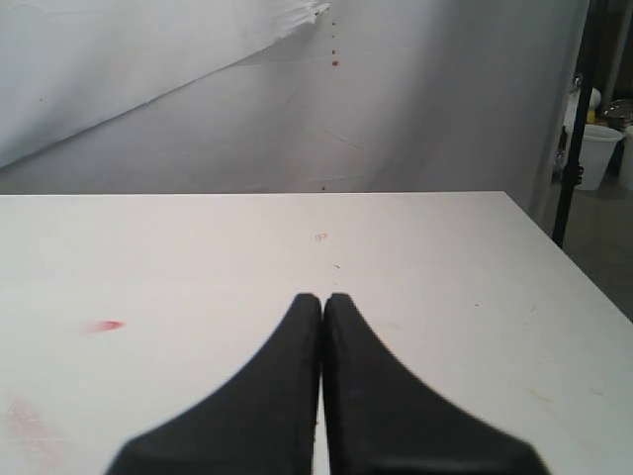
Question: Is the white bucket @ (602, 148) farther from the camera than the black pole @ (579, 119), or is it the other way around?
Answer: the white bucket

Question: what's the real distance the white bucket @ (602, 148) to the black pole @ (579, 119)
Answer: 1972 millimetres

Question: More than 160 millimetres between the camera and the spot at (252, 379)? Reply YES or NO.
Answer: NO

Question: What's the spatial distance between the spot at (111, 152) and the spot at (389, 353)?
Answer: 965 millimetres

Question: Q: distance between the spot at (141, 323) and the spot at (252, 379)?
Answer: 402 millimetres

Question: How far away from the viewer does the spot at (141, 323) sit?
Answer: 444 millimetres

Question: what depth is the spot at (389, 353) at
Answer: 88 millimetres

Question: Tell me how far into the scene the spot at (66, 259) sits, measured from the camera.
Answer: 537 millimetres

